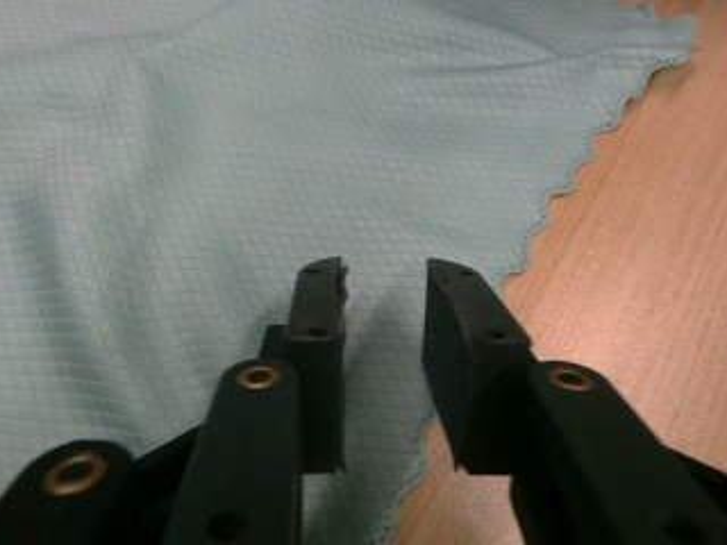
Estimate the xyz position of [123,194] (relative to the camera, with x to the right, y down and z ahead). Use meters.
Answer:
(-0.054, -0.018, 0.107)

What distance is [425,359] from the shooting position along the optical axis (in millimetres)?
92

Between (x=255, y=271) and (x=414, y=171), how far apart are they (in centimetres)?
5.1

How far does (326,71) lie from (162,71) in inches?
1.75

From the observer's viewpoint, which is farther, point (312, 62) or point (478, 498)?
point (312, 62)

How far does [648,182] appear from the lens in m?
0.139

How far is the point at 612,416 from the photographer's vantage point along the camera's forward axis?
0.062m

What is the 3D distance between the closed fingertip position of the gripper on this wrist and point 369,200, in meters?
0.026

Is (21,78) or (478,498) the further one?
(21,78)

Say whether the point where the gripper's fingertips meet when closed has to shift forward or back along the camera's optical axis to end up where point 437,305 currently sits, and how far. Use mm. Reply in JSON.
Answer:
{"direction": "back", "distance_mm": 28}

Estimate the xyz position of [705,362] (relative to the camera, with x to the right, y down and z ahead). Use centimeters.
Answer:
(8.0, 2.1, 11.9)

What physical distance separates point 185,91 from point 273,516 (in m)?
0.114

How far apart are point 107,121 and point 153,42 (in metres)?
0.033

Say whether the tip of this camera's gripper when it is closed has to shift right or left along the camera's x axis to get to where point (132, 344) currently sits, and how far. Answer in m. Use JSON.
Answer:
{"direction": "left", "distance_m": 0.048}

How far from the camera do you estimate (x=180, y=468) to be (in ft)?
0.212

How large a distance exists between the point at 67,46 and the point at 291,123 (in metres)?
0.075

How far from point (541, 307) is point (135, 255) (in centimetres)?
9.3

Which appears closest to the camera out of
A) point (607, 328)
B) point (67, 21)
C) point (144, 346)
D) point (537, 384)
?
point (537, 384)

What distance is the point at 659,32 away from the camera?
16.1cm

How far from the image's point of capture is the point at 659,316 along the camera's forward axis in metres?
0.123

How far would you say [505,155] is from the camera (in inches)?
5.03

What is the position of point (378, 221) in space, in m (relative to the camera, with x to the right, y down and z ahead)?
(0.003, -0.012, 0.114)

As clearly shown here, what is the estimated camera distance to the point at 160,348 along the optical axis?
0.093 metres

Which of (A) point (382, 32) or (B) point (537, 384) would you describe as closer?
(B) point (537, 384)

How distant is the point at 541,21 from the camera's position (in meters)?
0.159

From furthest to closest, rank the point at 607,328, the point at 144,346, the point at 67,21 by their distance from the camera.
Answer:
the point at 67,21 → the point at 607,328 → the point at 144,346

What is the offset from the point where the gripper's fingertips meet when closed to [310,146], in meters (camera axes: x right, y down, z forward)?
(-0.017, -0.039, 0.008)
